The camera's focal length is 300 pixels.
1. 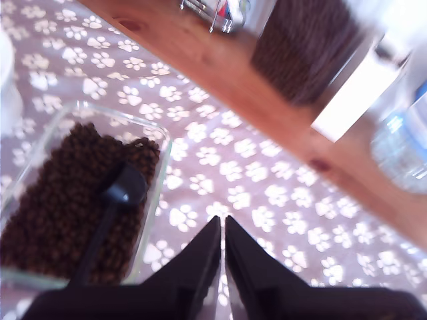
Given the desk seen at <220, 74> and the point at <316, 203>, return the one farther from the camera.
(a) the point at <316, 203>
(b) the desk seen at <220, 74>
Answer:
(b)
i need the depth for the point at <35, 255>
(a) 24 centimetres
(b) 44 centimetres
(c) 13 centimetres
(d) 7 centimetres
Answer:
(a)
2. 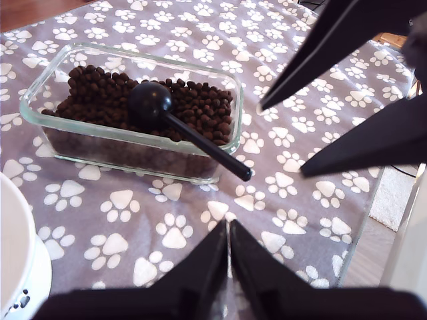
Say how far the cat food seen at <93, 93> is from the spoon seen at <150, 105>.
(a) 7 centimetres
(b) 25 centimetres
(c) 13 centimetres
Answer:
(a)
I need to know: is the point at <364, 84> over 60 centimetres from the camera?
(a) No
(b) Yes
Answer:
(a)
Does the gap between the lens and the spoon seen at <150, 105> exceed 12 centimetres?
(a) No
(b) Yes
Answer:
(b)
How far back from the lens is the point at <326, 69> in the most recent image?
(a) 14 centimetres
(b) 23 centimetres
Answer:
(a)
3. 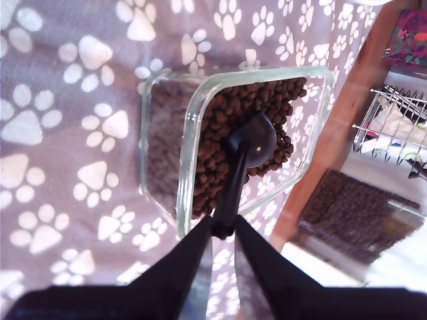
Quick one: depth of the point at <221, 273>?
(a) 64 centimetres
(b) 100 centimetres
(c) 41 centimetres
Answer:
(c)
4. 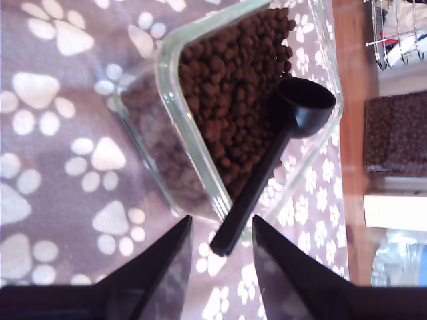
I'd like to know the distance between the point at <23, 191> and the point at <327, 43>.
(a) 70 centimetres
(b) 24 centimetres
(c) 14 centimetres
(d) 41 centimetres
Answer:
(b)
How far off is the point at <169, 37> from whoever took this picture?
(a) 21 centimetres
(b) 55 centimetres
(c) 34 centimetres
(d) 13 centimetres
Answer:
(d)
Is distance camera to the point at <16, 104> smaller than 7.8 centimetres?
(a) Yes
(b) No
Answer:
(b)
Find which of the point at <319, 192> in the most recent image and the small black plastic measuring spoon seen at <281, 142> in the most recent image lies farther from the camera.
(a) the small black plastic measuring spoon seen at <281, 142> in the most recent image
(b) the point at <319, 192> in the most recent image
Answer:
(b)
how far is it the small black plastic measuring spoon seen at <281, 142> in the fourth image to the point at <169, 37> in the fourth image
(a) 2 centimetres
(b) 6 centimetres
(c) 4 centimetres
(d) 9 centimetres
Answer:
(d)
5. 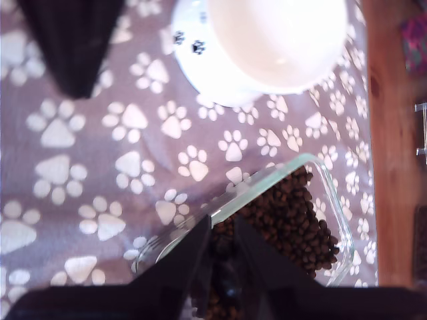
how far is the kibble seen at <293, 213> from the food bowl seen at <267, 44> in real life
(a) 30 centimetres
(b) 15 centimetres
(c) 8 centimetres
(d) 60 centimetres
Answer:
(b)
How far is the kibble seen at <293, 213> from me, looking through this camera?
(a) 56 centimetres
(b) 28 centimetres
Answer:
(b)
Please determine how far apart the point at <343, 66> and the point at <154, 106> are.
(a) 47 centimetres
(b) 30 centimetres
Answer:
(b)
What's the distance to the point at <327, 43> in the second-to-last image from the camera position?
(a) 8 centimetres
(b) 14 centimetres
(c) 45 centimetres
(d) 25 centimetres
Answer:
(d)
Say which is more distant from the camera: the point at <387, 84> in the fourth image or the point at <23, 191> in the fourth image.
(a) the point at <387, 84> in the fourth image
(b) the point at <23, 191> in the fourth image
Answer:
(a)
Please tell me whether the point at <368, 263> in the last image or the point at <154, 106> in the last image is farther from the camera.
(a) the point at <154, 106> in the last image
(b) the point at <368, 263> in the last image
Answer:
(b)
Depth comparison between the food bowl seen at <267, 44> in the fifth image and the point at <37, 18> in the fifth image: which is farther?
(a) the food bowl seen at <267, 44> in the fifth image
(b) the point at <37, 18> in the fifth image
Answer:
(a)
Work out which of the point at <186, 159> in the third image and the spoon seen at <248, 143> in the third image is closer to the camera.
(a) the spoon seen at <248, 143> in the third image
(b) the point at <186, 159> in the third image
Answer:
(b)
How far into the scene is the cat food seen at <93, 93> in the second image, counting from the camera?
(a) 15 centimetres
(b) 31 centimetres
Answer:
(b)
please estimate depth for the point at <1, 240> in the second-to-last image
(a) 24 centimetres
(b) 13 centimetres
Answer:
(b)
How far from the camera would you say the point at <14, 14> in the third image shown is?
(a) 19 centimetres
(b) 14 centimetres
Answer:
(b)
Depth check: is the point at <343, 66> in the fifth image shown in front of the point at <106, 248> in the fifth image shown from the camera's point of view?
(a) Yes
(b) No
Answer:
(b)
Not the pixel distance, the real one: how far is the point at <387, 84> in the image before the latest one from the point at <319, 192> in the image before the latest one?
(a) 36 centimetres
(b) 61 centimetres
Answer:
(a)
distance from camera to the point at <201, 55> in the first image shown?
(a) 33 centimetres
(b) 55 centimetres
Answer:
(b)
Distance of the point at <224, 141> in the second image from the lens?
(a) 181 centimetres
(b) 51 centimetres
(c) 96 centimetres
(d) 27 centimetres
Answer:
(d)
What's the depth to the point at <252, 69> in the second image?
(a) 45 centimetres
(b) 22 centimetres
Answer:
(a)
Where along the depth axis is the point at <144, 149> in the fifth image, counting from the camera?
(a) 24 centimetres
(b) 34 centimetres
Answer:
(a)
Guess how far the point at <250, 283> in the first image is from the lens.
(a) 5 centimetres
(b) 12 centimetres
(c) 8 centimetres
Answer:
(c)
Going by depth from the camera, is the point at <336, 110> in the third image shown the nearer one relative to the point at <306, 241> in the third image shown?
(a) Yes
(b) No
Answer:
(a)
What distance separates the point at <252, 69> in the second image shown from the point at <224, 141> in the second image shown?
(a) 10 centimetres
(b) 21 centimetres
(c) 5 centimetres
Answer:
(b)
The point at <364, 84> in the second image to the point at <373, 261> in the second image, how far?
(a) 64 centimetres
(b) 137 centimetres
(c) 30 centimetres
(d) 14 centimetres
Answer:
(c)
